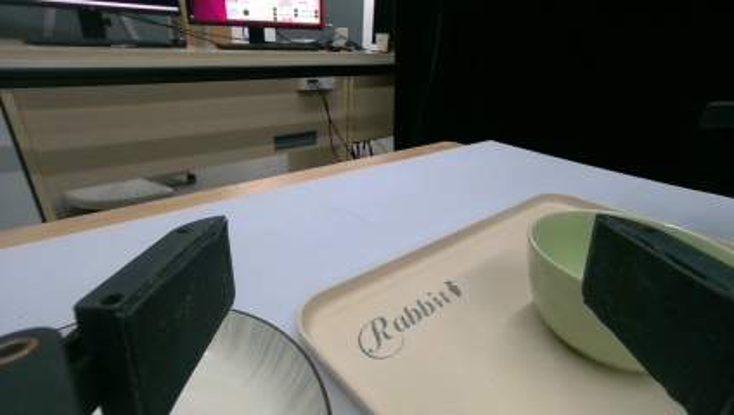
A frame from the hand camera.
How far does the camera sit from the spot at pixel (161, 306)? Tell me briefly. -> Relative to the camera, the spot at pixel (161, 306) sits at a depth of 64 mm.
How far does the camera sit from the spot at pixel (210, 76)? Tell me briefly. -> Relative to the camera, the spot at pixel (210, 76) sits at a depth of 1044 mm.
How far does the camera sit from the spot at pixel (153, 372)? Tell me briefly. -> Relative to the camera, the spot at pixel (153, 372) sits at a depth of 61 mm.
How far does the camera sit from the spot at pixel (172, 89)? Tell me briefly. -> Relative to the camera, the spot at pixel (172, 89) sits at a depth of 1213 mm.
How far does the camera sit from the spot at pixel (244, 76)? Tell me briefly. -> Relative to the camera, the spot at pixel (244, 76) sits at a depth of 1090 mm.
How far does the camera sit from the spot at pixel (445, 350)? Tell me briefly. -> Relative to the camera, the spot at pixel (445, 350) sits at a depth of 230 mm.
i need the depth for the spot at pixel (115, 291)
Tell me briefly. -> From where the picture was taken, the spot at pixel (115, 291) is about 59 mm away.
